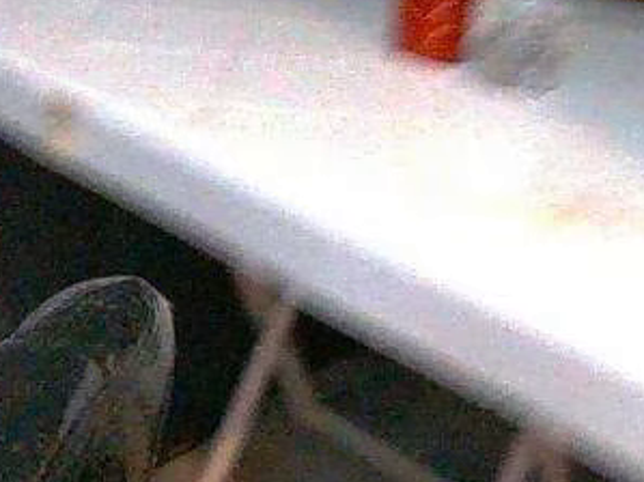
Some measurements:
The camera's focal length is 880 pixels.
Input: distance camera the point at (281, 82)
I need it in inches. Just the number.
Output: 20.6
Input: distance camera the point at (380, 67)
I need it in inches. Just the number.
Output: 22.6
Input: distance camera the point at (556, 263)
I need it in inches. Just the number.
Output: 13.1
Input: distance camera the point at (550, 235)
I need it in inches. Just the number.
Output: 14.0
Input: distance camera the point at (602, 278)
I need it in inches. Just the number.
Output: 12.8
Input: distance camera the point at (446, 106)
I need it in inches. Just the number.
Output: 20.1
